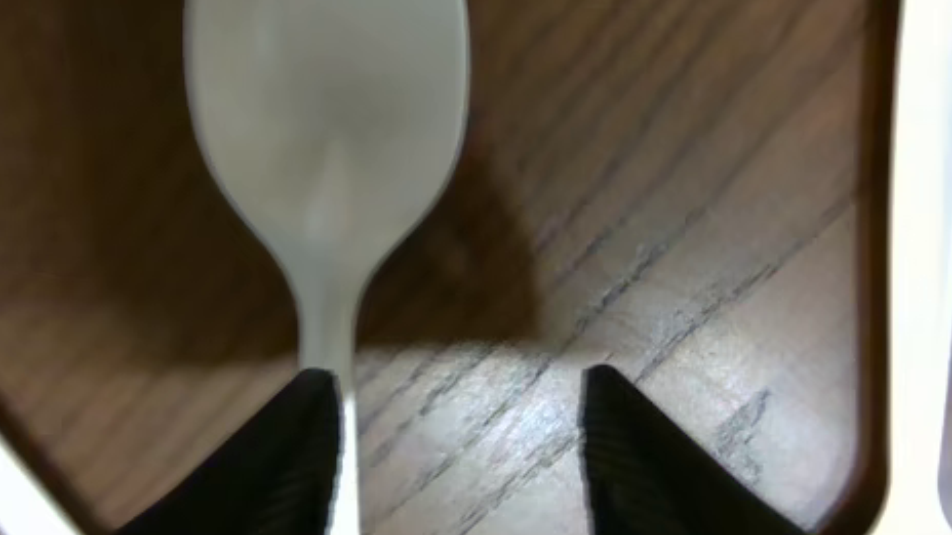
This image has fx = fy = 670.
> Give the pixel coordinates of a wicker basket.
not in this picture
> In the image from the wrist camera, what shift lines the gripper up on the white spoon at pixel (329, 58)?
left 1.8 centimeters and up 4.5 centimeters
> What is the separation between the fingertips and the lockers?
not found
